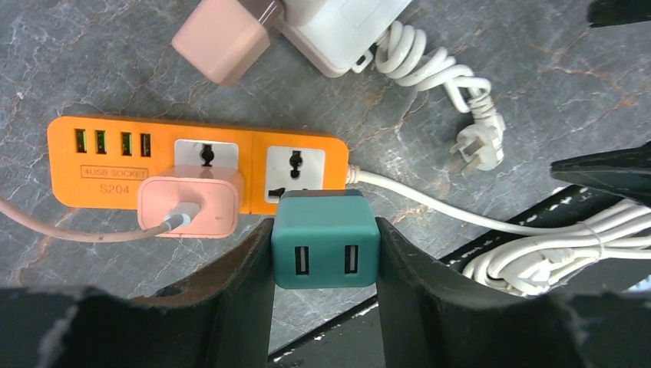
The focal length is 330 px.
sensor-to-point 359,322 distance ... 0.259 metres
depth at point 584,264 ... 0.260 metres
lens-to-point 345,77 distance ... 0.217 metres
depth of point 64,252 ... 0.210 metres
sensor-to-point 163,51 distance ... 0.195 metres
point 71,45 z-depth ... 0.186 metres
